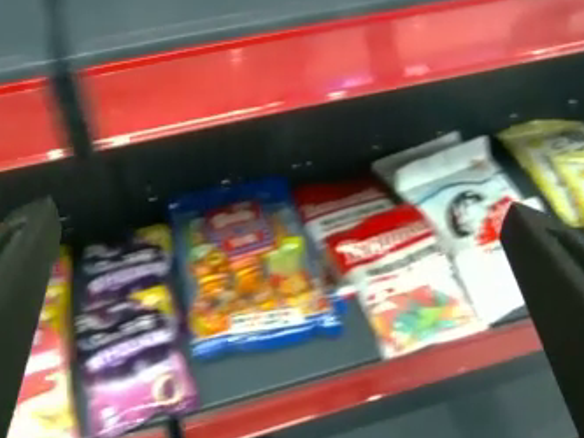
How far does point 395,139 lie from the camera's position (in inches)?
32.67

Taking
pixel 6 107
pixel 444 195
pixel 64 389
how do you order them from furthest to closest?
1. pixel 444 195
2. pixel 64 389
3. pixel 6 107

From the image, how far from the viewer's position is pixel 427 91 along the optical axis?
0.79 metres

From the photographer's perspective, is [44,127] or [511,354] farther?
[511,354]

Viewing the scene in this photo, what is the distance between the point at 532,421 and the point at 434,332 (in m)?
0.50

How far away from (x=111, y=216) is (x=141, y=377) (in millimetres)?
238

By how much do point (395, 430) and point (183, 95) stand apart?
849mm

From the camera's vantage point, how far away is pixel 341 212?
0.75 metres

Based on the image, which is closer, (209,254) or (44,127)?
(44,127)

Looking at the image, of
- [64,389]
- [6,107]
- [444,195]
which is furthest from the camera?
[444,195]

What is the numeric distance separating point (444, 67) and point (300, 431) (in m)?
0.79

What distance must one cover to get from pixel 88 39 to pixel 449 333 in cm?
50.8

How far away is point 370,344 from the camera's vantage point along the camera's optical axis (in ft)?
2.10

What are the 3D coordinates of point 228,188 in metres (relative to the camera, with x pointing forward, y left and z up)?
(0.749, 0.084, 0.038)

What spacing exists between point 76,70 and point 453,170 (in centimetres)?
57.5

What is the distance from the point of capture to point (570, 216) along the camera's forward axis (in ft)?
2.56

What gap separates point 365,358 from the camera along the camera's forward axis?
631 mm

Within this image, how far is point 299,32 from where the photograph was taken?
297 mm

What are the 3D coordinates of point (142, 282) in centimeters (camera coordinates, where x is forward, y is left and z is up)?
(66.9, 17.8, -7.7)

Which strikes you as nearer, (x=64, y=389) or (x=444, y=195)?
(x=64, y=389)

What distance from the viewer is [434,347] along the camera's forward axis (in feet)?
2.12

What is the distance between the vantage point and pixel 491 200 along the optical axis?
2.426 ft

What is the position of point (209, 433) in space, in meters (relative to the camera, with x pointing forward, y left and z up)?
(0.596, 0.088, -0.229)
